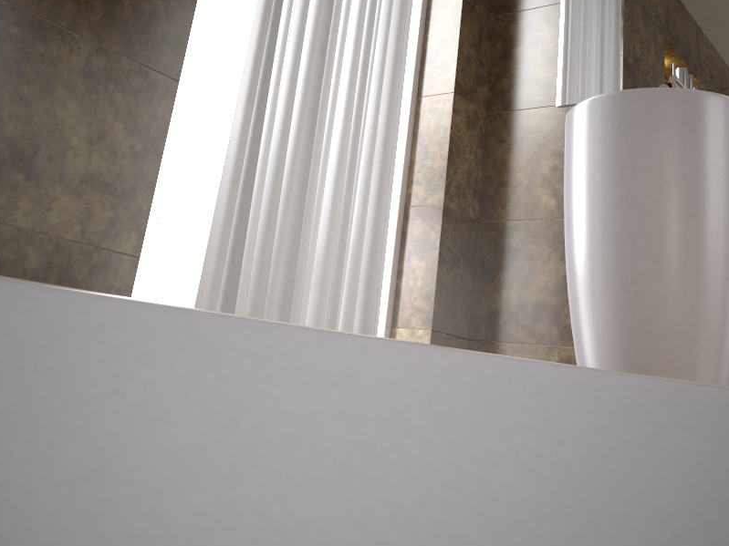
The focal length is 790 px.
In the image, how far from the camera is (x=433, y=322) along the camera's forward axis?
2.29 meters

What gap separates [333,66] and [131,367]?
1535 millimetres

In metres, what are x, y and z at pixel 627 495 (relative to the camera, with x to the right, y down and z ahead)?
(0.14, 0.12, 0.47)

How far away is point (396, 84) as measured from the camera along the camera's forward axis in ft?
6.70

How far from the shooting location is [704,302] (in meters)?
1.68

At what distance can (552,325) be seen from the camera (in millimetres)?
2278

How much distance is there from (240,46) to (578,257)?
1584 millimetres

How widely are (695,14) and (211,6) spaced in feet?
5.78

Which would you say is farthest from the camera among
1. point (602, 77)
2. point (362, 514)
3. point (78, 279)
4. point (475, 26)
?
point (475, 26)

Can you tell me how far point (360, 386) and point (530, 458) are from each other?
10 centimetres

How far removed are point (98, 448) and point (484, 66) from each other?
2.33m

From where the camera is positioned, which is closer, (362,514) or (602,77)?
(362,514)

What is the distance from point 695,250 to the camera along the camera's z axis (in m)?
1.68

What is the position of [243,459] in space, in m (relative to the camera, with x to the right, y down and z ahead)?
(-0.06, 0.09, 0.41)

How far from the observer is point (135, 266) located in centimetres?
150

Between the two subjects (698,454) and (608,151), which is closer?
(698,454)

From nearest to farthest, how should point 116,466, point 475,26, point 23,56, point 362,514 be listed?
point 116,466, point 362,514, point 23,56, point 475,26

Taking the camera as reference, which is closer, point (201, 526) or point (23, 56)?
point (201, 526)

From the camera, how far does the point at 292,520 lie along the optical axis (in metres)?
0.40

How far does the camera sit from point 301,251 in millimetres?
1772

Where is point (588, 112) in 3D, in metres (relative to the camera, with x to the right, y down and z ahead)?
(0.53, -0.38, 1.84)

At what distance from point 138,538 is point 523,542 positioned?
0.19 m

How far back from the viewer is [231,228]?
1.60m
